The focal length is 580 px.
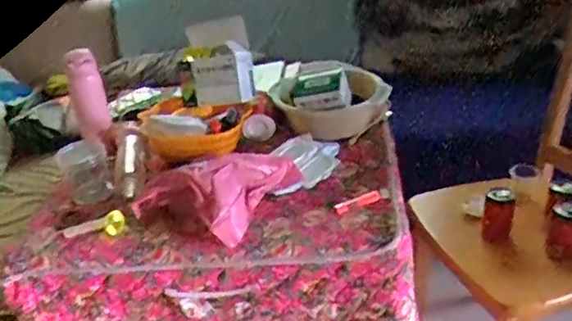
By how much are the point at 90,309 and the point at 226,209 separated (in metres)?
0.309

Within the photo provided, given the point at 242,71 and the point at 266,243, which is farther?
the point at 242,71

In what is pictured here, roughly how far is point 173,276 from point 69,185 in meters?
0.287

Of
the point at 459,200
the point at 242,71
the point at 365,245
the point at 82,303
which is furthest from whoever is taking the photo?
the point at 459,200

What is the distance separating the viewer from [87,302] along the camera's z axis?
3.187 ft

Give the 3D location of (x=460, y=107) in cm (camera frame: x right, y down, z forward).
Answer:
(37.9, -11.5, 125.9)

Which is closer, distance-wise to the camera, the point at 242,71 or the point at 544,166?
the point at 242,71

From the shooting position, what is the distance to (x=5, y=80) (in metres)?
1.839

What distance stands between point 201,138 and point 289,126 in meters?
0.196

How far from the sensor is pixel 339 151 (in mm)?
1027

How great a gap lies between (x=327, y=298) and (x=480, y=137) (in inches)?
23.72

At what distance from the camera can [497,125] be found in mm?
1237

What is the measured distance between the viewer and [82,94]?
108.1 centimetres

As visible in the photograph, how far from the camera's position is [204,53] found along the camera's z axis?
1.088 metres

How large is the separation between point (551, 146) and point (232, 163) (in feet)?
2.146

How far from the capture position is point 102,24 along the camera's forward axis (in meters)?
2.040

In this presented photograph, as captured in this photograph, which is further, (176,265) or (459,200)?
(459,200)

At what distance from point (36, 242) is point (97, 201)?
0.522 ft

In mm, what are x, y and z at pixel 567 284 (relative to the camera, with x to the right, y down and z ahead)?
(530, 234, 1093)

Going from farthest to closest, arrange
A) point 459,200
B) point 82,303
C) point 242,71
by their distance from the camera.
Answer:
1. point 459,200
2. point 242,71
3. point 82,303

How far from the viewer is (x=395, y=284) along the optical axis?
0.935m

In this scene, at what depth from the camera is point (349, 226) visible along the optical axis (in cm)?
90.9

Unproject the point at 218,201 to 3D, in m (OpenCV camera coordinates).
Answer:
(-0.105, 0.064, 0.904)
